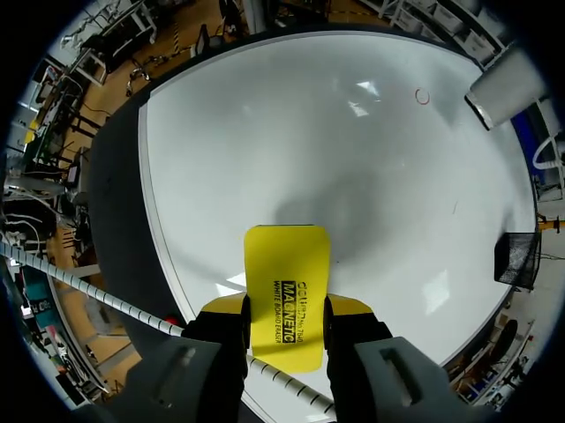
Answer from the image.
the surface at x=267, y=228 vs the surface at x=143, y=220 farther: the surface at x=143, y=220
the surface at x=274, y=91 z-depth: 17 cm
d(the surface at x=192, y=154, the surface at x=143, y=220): 10 cm
